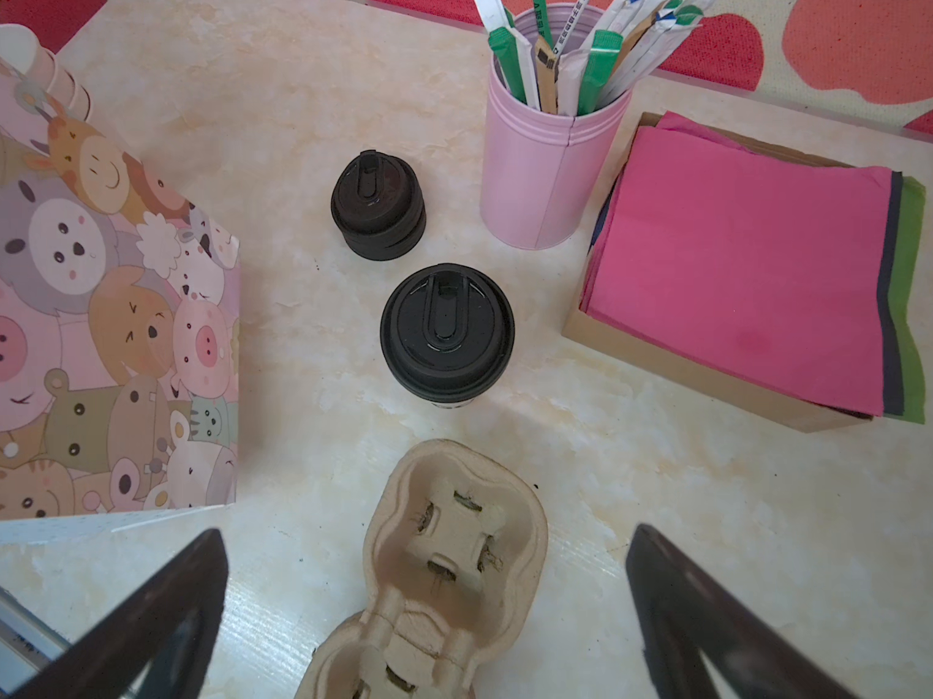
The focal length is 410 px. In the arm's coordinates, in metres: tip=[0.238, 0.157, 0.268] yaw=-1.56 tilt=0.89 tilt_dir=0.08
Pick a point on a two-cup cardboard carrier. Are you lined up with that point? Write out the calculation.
Two-cup cardboard carrier: pixel (459, 530)
Going straight down, the gripper lands at: (446, 529)
Gap right in the image ~ 0.010 m
Gap up in the image ~ -0.001 m
Image right, in the arm's axes = (cos(yaw), sin(yaw)) = (cos(-1.56), sin(-1.56)) = (0.011, -1.000)
Image up, in the arm's axes = (-sin(yaw), cos(yaw)) = (1.000, 0.011)
Move = gap right * image right + gap up * image up = 0.010 * (0.011, -1.000) + (-0.001) * (1.000, 0.011) = (-0.001, -0.010) m
Goal = tip + move = (0.238, 0.157) + (-0.001, -0.010) = (0.237, 0.147) m
Distance to move = sqrt((-0.001)**2 + (-0.010)**2) = 0.010 m
Lined up (within 0.02 m)? 0.010 < 0.02, so yes
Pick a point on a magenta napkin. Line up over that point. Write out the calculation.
Magenta napkin: pixel (742, 269)
Going straight down, the gripper lands at: (446, 529)
Gap right in the image ~ 0.246 m
Gap up in the image ~ 0.184 m
Image right, in the arm's axes = (cos(yaw), sin(yaw)) = (cos(-1.56), sin(-1.56)) = (0.011, -1.000)
Image up, in the arm's axes = (-sin(yaw), cos(yaw)) = (1.000, 0.011)
Move = gap right * image right + gap up * image up = 0.246 * (0.011, -1.000) + 0.184 * (1.000, 0.011) = (0.187, -0.244) m
Goal = tip + move = (0.238, 0.157) + (0.187, -0.244) = (0.425, -0.087) m
Distance to move = sqrt(0.187**2 + (-0.244)**2) = 0.307 m
Already lined up (within 0.02 m)? 0.307 >= 0.02, so no
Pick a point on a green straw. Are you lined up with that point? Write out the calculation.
Green straw: pixel (538, 2)
Going straight down, the gripper lands at: (446, 529)
Gap right in the image ~ 0.073 m
Gap up in the image ~ 0.326 m
Image right, in the arm's axes = (cos(yaw), sin(yaw)) = (cos(-1.56), sin(-1.56)) = (0.011, -1.000)
Image up, in the arm's axes = (-sin(yaw), cos(yaw)) = (1.000, 0.011)
Move = gap right * image right + gap up * image up = 0.073 * (0.011, -1.000) + 0.326 * (1.000, 0.011) = (0.327, -0.069) m
Goal = tip + move = (0.238, 0.157) + (0.327, -0.069) = (0.565, 0.088) m
Distance to move = sqrt(0.327**2 + (-0.069)**2) = 0.334 m
Lined up (within 0.02 m)? 0.334 >= 0.02, so no
